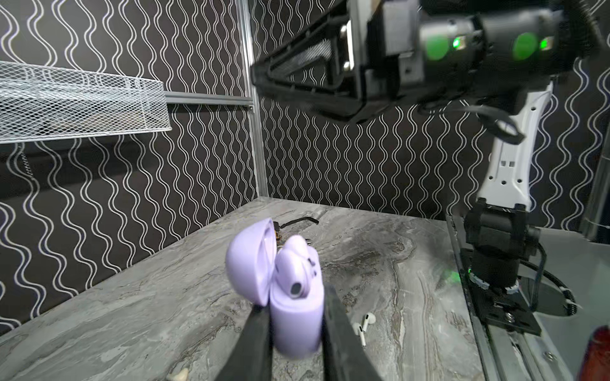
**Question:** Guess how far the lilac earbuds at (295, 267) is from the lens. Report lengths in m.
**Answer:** Seen from the camera, the lilac earbuds at (295, 267) lies at a depth of 0.073 m.

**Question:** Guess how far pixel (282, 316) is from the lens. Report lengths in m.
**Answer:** Seen from the camera, pixel (282, 316) lies at a depth of 0.067 m.

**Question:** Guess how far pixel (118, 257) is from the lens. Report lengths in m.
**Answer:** Seen from the camera, pixel (118, 257) lies at a depth of 0.554 m.

